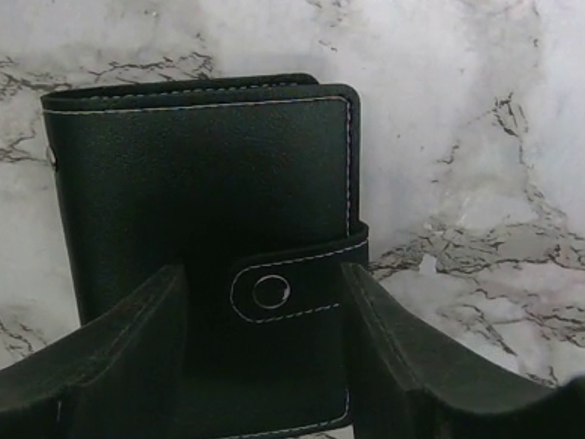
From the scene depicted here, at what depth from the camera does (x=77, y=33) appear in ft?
0.491

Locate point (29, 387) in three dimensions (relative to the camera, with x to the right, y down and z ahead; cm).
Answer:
(-3.4, 2.2, 7.7)

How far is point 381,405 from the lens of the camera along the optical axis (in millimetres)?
97

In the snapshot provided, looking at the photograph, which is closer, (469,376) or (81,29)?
(469,376)

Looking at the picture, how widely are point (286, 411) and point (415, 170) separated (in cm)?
8.1

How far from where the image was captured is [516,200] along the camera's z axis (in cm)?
18.2

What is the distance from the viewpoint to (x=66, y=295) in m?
0.175

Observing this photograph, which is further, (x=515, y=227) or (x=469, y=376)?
(x=515, y=227)

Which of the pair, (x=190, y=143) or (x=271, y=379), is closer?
(x=190, y=143)

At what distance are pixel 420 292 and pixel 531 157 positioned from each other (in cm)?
5.3

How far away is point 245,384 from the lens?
171mm

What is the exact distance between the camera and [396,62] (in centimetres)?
16.2

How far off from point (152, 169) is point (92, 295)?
4.0 centimetres

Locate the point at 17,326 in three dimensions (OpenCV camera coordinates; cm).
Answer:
(-8.2, 3.2, 17.6)

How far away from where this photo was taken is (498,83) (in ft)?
0.551

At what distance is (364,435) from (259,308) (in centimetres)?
5.0

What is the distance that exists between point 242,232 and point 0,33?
0.262 ft

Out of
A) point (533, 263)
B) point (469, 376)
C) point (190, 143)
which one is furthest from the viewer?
point (533, 263)

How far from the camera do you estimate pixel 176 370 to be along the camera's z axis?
0.141m

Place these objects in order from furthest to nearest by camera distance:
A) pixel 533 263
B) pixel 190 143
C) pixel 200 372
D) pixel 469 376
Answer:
pixel 533 263
pixel 200 372
pixel 190 143
pixel 469 376

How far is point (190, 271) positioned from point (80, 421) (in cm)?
8.0

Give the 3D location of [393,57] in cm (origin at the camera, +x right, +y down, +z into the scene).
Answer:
(2.8, -4.5, 16.2)

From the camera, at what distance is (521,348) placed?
201 millimetres
